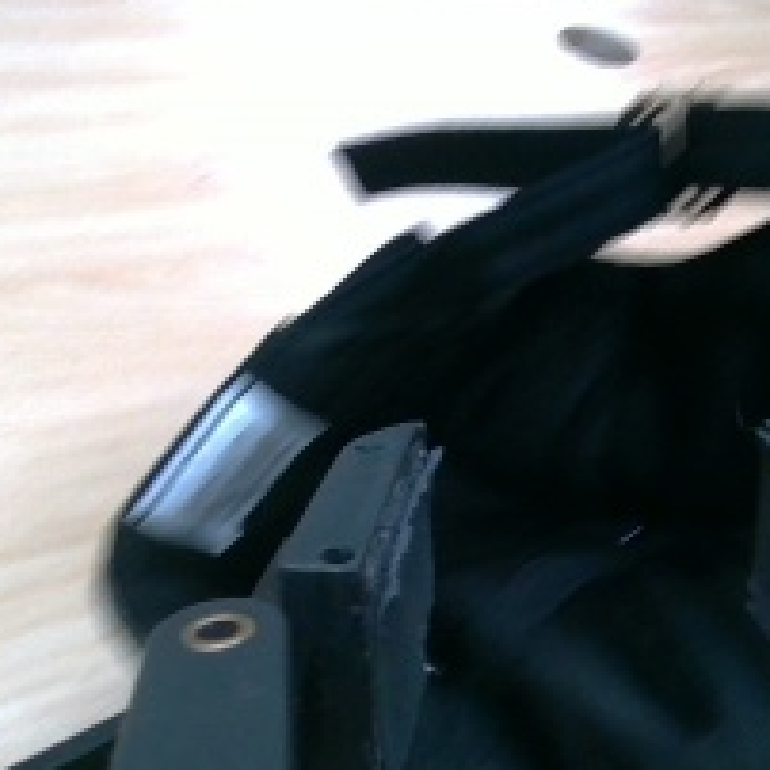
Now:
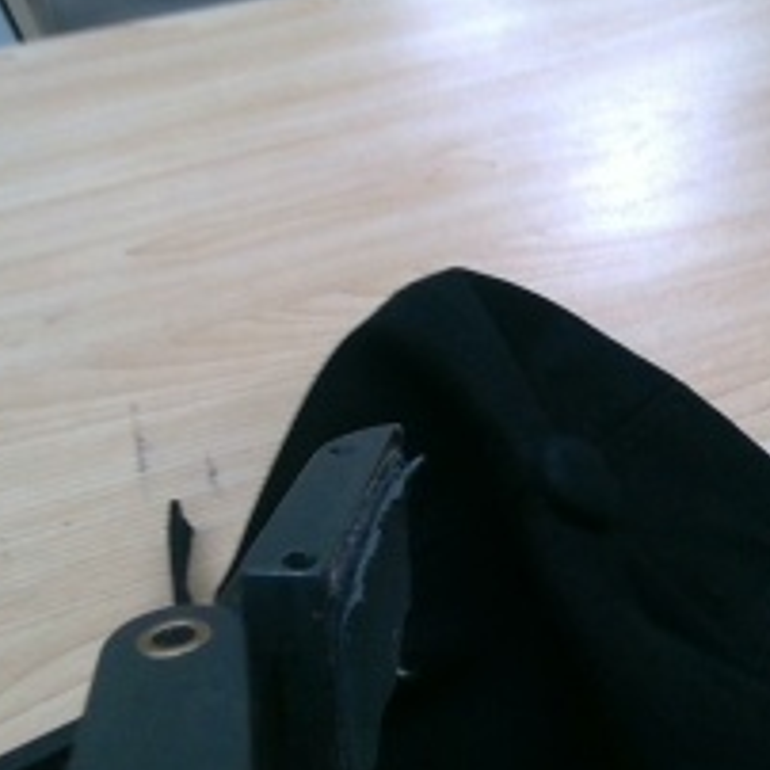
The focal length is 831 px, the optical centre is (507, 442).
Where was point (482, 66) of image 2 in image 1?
[277, 82]
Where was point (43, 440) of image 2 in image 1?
out of view
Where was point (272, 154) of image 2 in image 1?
[17, 133]
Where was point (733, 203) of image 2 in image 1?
hidden
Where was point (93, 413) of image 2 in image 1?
out of view
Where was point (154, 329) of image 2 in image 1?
out of view
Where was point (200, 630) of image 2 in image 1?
on the gripper
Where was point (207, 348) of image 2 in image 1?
out of view
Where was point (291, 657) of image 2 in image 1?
on the gripper
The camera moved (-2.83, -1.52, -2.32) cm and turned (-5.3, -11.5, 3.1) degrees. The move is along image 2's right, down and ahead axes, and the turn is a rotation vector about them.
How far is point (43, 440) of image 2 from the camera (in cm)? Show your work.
Same point in image 1: out of view, so can't triangulate
Depth by eye ≈ 26.8 cm
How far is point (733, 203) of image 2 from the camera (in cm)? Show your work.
Same point in image 1: hidden, so can't triangulate
Depth by eye ≈ 34.7 cm
